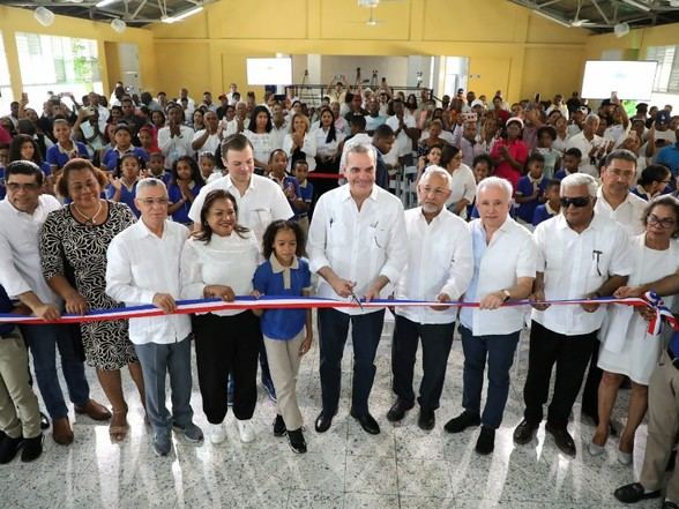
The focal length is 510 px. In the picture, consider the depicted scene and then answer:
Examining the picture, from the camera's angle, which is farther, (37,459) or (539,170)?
(539,170)

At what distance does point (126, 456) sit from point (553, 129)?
606cm

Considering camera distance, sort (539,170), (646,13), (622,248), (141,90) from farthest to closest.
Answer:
(141,90)
(646,13)
(539,170)
(622,248)

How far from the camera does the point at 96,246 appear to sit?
110 inches

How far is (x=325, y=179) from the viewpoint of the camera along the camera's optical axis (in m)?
6.91

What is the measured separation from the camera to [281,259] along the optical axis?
287 cm

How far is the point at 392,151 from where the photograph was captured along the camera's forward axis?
24.0 feet

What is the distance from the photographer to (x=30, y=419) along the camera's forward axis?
117 inches

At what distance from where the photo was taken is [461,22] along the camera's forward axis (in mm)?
17828

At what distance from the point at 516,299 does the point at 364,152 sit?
3.82ft

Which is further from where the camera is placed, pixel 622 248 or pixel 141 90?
pixel 141 90

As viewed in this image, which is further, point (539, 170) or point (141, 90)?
point (141, 90)

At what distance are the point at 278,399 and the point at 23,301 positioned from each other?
1514mm

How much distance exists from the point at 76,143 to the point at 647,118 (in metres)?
10.2

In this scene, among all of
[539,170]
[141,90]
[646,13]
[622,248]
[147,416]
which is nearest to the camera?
[622,248]

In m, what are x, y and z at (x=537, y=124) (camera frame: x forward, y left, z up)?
(7.87, -3.08, 2.03)

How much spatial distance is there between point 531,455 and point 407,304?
1.23 metres

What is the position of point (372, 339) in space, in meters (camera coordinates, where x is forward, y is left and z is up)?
(3.12, -0.20, -0.53)

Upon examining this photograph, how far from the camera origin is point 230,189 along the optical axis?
3.31 meters

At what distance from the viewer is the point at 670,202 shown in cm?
267

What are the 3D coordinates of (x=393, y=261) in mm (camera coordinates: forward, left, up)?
(2947, -313, -40)

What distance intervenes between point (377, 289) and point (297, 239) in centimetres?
54

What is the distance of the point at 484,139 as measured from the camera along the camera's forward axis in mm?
7140
